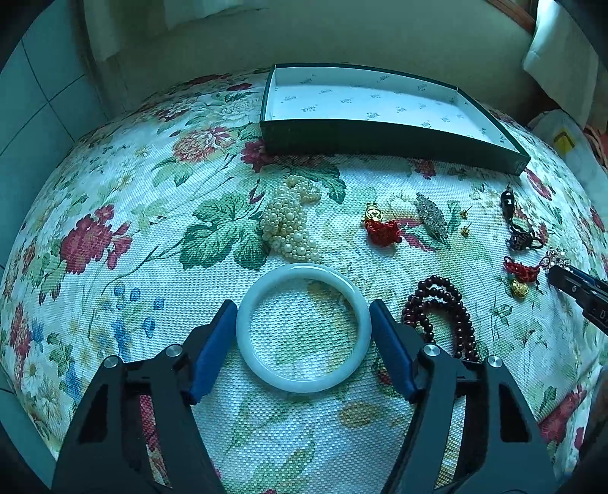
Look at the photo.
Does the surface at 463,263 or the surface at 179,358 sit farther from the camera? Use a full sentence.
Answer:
In terms of distance to the camera, between the surface at 463,263 and the surface at 179,358 the larger belongs to the surface at 463,263.
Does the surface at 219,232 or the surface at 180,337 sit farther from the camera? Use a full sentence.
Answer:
In terms of distance to the camera, between the surface at 219,232 and the surface at 180,337 the larger belongs to the surface at 219,232.
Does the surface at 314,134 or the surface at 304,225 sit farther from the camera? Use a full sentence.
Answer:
In terms of distance to the camera, between the surface at 314,134 and the surface at 304,225 the larger belongs to the surface at 314,134.
